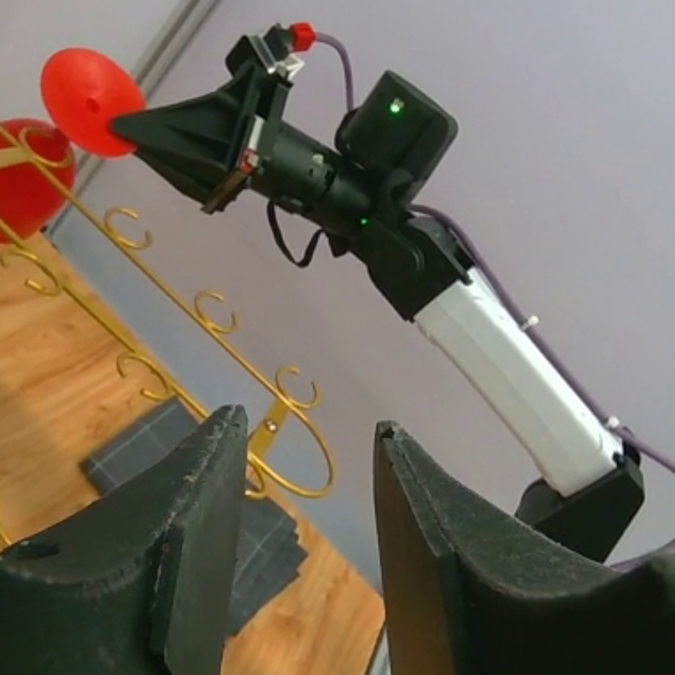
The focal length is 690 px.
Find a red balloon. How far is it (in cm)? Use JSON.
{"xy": [83, 89], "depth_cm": 43.8}
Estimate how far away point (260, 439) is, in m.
0.41
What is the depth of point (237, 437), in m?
0.13
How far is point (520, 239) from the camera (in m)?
0.79
